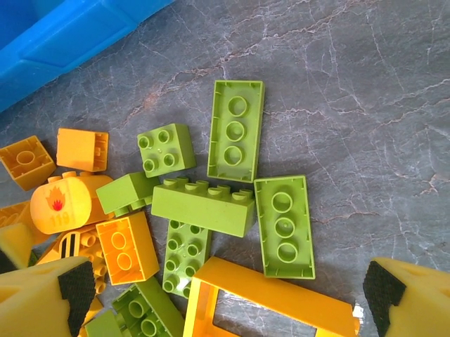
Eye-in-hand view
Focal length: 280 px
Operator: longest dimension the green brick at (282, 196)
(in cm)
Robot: Estimated 6 cm.
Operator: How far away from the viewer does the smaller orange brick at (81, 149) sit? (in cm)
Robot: 22 cm, roughly.
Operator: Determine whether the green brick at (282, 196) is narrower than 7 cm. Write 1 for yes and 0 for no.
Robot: 1
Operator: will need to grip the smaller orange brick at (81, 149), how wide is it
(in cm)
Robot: Looks like 4 cm.
